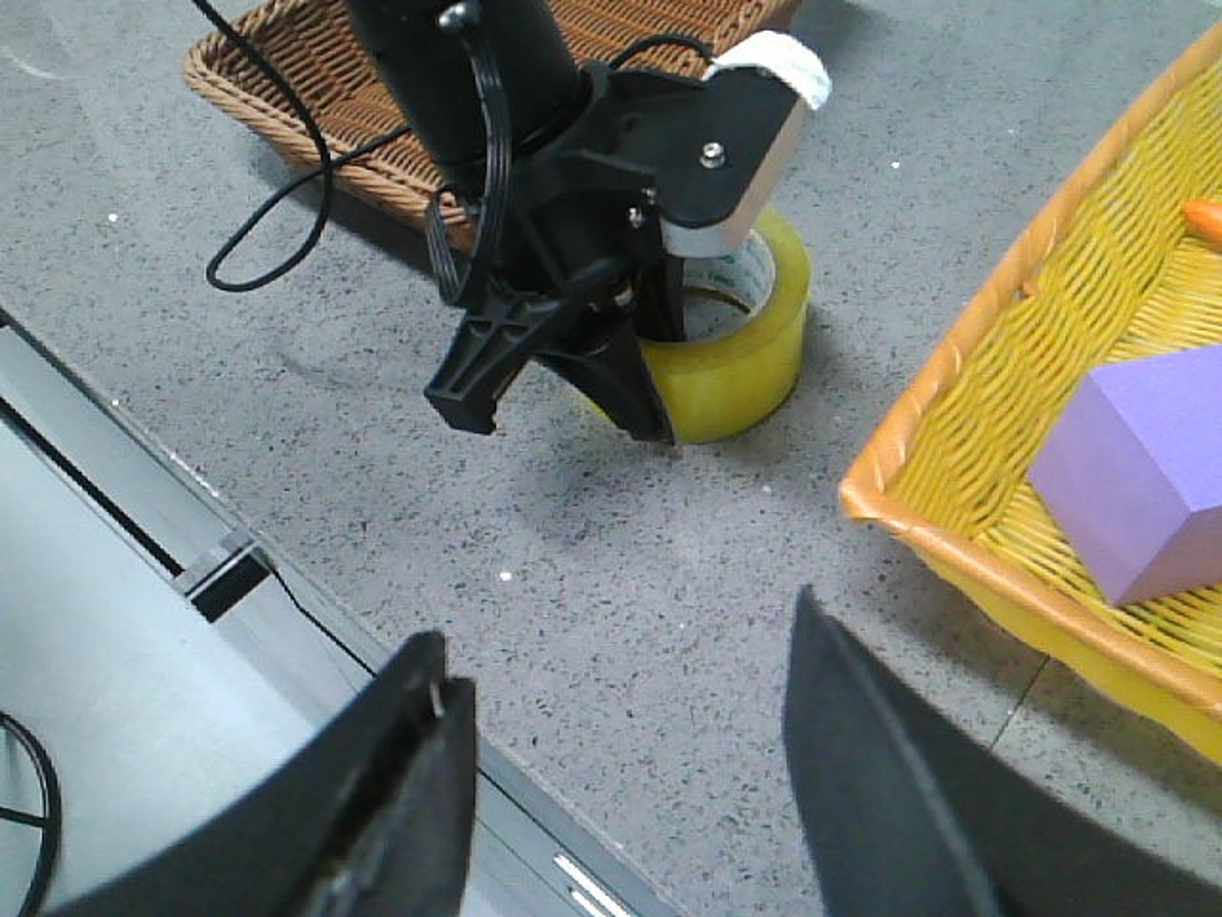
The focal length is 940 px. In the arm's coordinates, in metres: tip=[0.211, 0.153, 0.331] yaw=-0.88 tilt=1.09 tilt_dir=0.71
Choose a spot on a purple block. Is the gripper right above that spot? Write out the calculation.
Purple block: pixel (1127, 472)
Spot straight below the gripper: below the image
Gap right in the image ≈ 0.157 m
Gap up in the image ≈ 0.140 m
Image right, in the arm's axes = (cos(yaw), sin(yaw)) = (cos(-0.88), sin(-0.88)) = (0.637, -0.771)
Image up, in the arm's axes = (-sin(yaw), cos(yaw)) = (0.771, 0.637)
Move = gap right · image right + gap up · image up = 0.157 · (0.637, -0.771) + 0.140 · (0.771, 0.637) = (0.208, -0.032) m
New position = tip + move = (0.211, 0.153) + (0.208, -0.032) = (0.419, 0.121) m
Length of the move = √(0.208² + (-0.032)²) = 0.210 m
Lined up (within 0.02 m)? 0.210 ≥ 0.02, so no
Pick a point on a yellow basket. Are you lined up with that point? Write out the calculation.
Yellow basket: pixel (1104, 281)
Spot straight below the gripper: below the image
Gap right in the image ≈ 0.205 m
Gap up in the image ≈ 0.269 m
Image right, in the arm's axes = (cos(yaw), sin(yaw)) = (cos(-0.88), sin(-0.88)) = (0.637, -0.771)
Image up, in the arm's axes = (-sin(yaw), cos(yaw)) = (0.771, 0.637)
Move = gap right · image right + gap up · image up = 0.205 · (0.637, -0.771) + 0.269 · (0.771, 0.637) = (0.338, 0.013) m
New position = tip + move = (0.211, 0.153) + (0.338, 0.013) = (0.549, 0.166) m
Length of the move = √(0.338² + 0.013²) = 0.338 m
Lined up (within 0.02 m)? 0.338 ≥ 0.02, so no
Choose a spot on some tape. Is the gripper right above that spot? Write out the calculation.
Tape: pixel (718, 383)
Spot straight below the gripper: below the image
Gap right in the image ≈ 0.033 m
Gap up in the image ≈ 0.213 m
Image right, in the arm's axes = (cos(yaw), sin(yaw)) = (cos(-0.88), sin(-0.88)) = (0.637, -0.771)
Image up, in the arm's axes = (-sin(yaw), cos(yaw)) = (0.771, 0.637)
Move = gap right · image right + gap up · image up = 0.033 · (0.637, -0.771) + 0.213 · (0.771, 0.637) = (0.185, 0.110) m
New position = tip + move = (0.211, 0.153) + (0.185, 0.110) = (0.396, 0.263) m
Length of the move = √(0.185² + 0.110²) = 0.215 m
Lined up (within 0.02 m)? 0.215 ≥ 0.02, so no
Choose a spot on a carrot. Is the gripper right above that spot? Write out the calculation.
Carrot: pixel (1203, 214)
Spot straight below the gripper: below the image
Gap right in the image ≈ 0.268 m
Gap up in the image ≈ 0.314 m
Image right, in the arm's axes = (cos(yaw), sin(yaw)) = (cos(-0.88), sin(-0.88)) = (0.637, -0.771)
Image up, in the arm's axes = (-sin(yaw), cos(yaw)) = (0.771, 0.637)
Move = gap right · image right + gap up · image up = 0.268 · (0.637, -0.771) + 0.314 · (0.771, 0.637) = (0.413, -0.007) m
New position = tip + move = (0.211, 0.153) + (0.413, -0.007) = (0.624, 0.146) m
Length of the move = √(0.413² + (-0.007)²) = 0.413 m
Lined up (within 0.02 m)? 0.413 ≥ 0.02, so no
